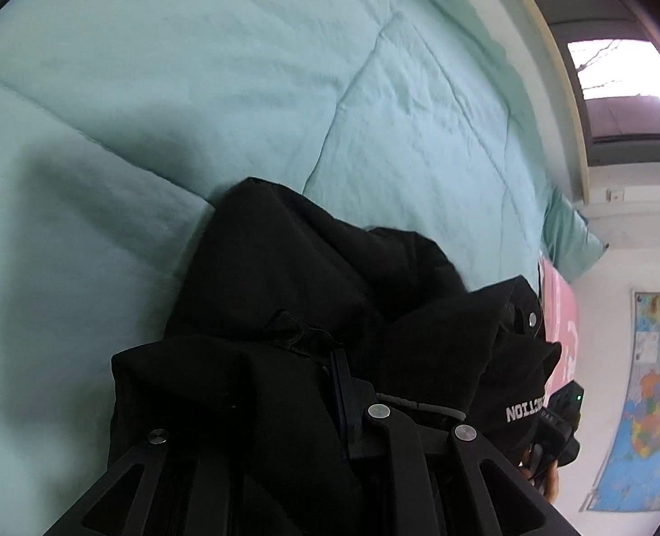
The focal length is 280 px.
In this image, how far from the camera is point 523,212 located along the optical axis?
1.838ft

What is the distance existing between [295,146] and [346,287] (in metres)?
0.086

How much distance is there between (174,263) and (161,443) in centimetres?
7.2

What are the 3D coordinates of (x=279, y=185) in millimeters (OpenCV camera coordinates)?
(-24, -41, 133)

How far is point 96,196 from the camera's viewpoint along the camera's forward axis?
7.9 cm

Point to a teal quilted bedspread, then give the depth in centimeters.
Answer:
[237, 90], 12.3 centimeters

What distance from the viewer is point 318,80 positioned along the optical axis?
0.163m

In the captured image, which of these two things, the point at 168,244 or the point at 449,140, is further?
the point at 449,140

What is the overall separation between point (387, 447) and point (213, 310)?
7.9 centimetres

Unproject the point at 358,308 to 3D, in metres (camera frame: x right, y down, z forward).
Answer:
(0.015, 0.021, 0.145)

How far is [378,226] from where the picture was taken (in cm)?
18.8

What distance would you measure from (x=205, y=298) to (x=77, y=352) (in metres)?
0.060

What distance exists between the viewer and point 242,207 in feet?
0.390

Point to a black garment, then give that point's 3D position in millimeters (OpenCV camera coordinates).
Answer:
(300, 267), at (-13, 0, 128)

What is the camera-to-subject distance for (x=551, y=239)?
0.727m

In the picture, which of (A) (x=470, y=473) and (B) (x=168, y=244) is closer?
(A) (x=470, y=473)

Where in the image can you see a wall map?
(643, 407)

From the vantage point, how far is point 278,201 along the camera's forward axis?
12.9 centimetres

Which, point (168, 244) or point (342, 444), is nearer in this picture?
point (342, 444)

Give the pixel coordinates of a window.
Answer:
(612, 68)

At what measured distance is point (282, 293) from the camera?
0.120m
